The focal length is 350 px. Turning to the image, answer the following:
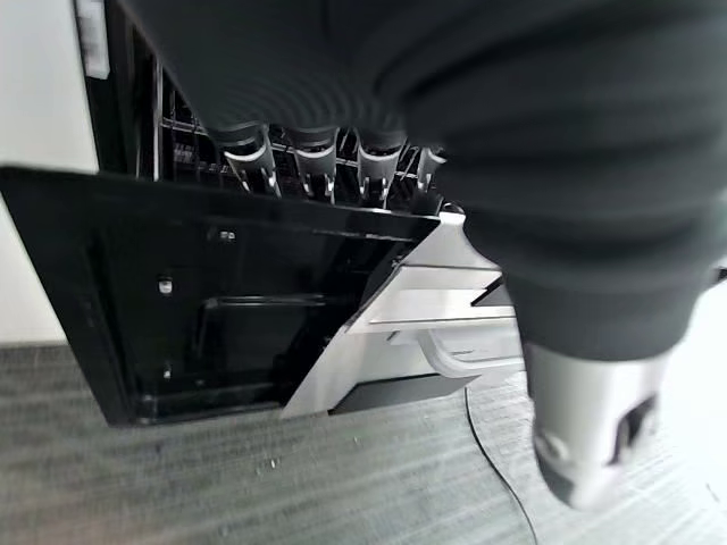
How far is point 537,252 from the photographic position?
0.185ft

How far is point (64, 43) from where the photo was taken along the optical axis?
274 millimetres

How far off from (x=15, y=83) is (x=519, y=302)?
430 mm

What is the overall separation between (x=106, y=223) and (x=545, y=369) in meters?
0.12

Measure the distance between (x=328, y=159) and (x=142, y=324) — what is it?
0.11m

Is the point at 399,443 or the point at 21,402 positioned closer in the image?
the point at 21,402

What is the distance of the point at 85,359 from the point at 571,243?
20.8cm

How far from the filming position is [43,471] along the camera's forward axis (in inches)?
20.23

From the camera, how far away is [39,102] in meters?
0.30

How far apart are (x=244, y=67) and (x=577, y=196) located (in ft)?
0.20

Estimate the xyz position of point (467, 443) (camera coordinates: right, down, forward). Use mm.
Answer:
(228, 358, 856)

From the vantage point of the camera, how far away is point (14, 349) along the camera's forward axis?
0.57 metres

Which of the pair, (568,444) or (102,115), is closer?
(568,444)

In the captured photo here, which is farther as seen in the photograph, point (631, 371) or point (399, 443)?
point (399, 443)

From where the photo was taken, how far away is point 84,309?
0.14m

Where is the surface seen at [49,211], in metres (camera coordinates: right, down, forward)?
(-0.087, -0.022, 0.095)

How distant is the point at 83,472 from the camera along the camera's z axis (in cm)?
53.3

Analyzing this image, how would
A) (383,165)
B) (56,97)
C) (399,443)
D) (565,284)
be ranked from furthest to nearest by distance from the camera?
(399,443), (56,97), (383,165), (565,284)

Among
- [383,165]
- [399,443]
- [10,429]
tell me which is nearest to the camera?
[383,165]

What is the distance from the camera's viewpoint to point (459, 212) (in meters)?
0.14

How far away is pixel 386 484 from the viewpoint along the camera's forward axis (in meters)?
0.72

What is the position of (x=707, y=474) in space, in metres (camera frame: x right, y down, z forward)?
(1.144, 0.615, 1.204)
